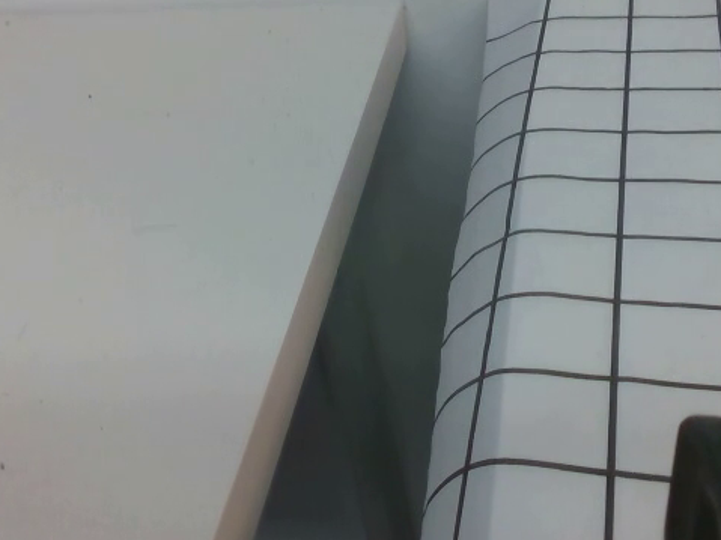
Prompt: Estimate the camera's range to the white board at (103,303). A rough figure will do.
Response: roughly 44 centimetres

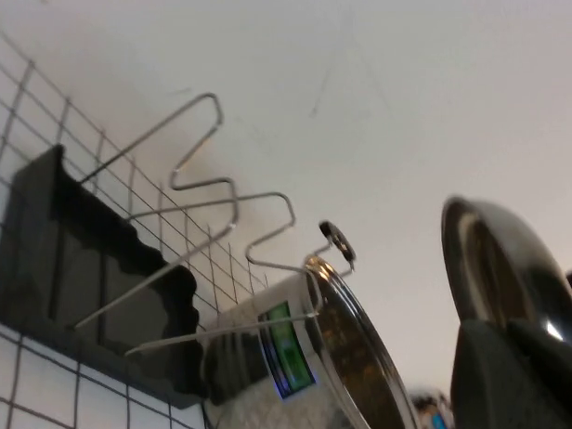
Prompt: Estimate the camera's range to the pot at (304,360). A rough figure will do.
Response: roughly 46 centimetres

